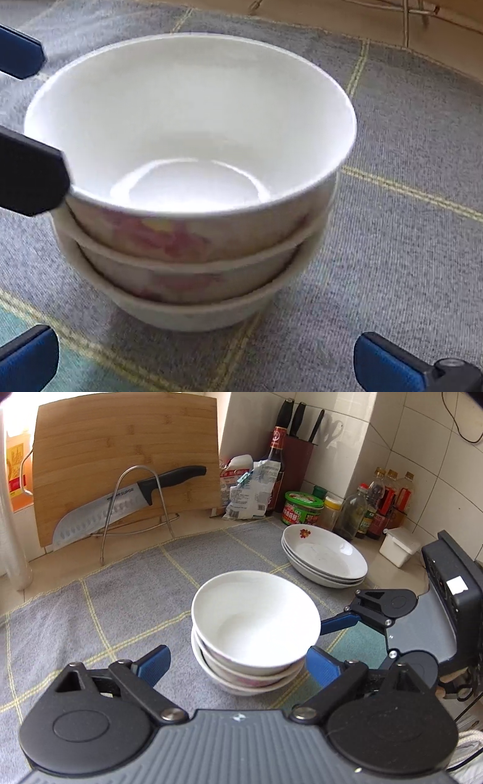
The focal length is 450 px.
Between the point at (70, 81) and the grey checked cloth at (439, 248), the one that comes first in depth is the point at (70, 81).
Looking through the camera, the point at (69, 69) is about 0.164 metres away.
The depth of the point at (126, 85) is 0.184 metres.
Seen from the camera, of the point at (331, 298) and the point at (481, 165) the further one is the point at (481, 165).
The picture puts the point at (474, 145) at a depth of 0.289 metres.
